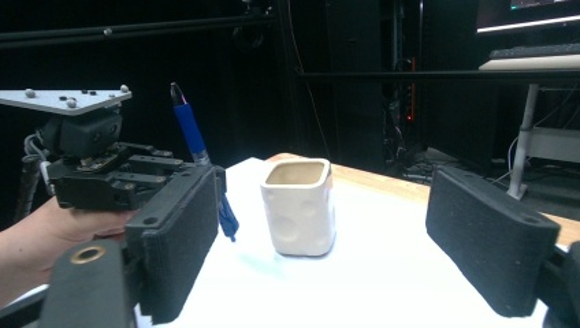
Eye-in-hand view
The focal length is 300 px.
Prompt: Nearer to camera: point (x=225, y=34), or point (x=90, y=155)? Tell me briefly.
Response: Going with point (x=90, y=155).

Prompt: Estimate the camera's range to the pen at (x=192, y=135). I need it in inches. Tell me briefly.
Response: Looks like 9.0 inches.

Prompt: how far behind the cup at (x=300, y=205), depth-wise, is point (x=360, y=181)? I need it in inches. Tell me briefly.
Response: Around 9.9 inches deeper.

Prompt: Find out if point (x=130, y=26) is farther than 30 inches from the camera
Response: yep

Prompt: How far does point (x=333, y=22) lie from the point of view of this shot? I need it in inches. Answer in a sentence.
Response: The camera is 54.9 inches from point (x=333, y=22).

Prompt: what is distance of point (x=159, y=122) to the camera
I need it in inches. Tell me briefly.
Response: Looks like 47.3 inches.

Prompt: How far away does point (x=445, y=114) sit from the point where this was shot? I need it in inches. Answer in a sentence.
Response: I'd estimate 71.4 inches.

